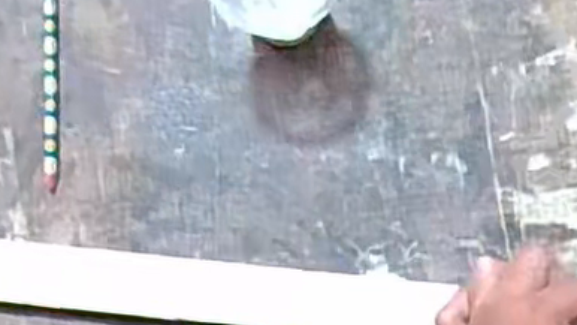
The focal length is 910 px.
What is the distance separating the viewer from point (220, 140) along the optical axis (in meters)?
0.556

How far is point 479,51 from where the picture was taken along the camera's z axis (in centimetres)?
55.0

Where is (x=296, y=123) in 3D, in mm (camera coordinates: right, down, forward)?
(6, -24, 555)

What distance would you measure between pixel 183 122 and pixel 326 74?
9.1cm

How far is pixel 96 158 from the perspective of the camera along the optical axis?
560mm

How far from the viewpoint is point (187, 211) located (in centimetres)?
55.3

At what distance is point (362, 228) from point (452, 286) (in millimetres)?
64

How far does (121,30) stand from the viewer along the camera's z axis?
22.13 inches

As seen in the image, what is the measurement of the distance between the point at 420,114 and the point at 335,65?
0.197 feet

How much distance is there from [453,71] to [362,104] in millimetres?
59

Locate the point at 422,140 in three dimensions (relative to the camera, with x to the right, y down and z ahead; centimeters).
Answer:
(8.1, -1.4, 54.8)

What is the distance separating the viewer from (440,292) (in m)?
0.535

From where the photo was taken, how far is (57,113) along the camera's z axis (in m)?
0.560

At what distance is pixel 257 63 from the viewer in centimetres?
55.6

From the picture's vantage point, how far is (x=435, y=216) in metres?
0.543

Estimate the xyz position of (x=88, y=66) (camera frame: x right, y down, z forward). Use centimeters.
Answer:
(-11.9, -5.8, 56.2)
